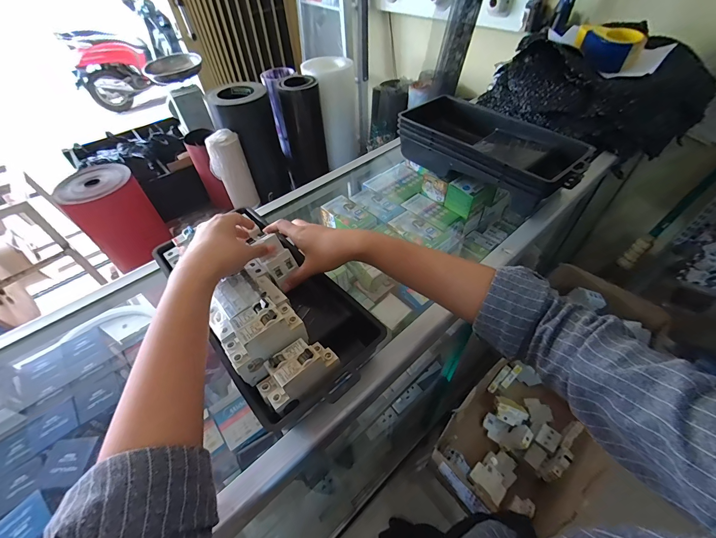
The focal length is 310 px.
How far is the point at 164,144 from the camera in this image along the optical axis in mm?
1466

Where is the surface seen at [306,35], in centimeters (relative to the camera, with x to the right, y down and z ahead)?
(-31.5, -142.7, 189.5)

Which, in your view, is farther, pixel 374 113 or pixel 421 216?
pixel 374 113

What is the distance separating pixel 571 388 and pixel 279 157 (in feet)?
4.61

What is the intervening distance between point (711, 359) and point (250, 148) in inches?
80.34

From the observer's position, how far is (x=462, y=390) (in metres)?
1.04

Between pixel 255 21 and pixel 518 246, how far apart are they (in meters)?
2.44

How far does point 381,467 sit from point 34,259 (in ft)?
6.48

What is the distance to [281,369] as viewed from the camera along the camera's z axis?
0.29m

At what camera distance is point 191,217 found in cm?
145.1

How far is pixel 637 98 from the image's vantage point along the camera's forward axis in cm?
68.1

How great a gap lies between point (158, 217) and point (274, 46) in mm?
1665

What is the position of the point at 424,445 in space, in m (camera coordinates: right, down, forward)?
(0.270, 0.718, 1.263)

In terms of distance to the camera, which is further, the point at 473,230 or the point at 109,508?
the point at 473,230

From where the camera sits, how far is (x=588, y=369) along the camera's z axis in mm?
245

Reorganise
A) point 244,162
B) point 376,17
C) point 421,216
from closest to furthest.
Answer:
point 421,216 < point 244,162 < point 376,17

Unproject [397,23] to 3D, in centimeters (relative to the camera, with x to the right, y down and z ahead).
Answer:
(20.4, -127.3, 160.7)

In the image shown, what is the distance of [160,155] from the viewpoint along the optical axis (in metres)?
1.46

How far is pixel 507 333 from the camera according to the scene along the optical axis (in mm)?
313

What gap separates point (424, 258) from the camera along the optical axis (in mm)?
330

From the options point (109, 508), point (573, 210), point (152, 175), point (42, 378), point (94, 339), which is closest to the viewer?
point (109, 508)

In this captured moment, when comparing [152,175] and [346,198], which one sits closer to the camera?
[346,198]

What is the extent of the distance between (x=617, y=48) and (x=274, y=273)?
0.95 meters
